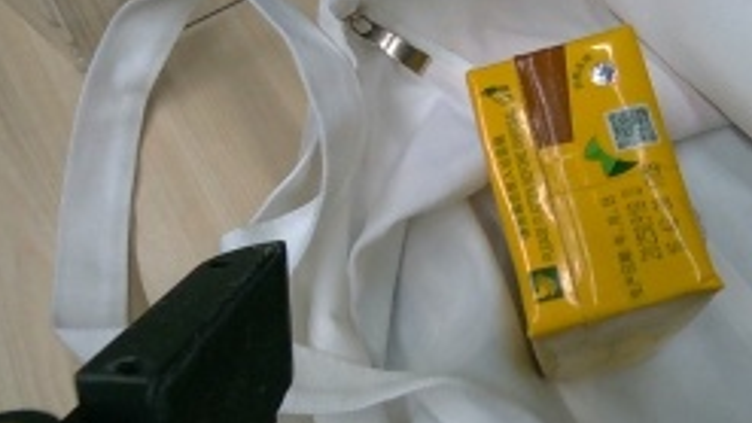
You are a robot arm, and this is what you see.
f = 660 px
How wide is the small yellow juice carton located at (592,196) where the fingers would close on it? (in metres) 0.039 m.
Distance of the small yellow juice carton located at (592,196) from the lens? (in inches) 5.5 in.
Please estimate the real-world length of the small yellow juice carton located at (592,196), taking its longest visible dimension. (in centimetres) 6.1 cm.
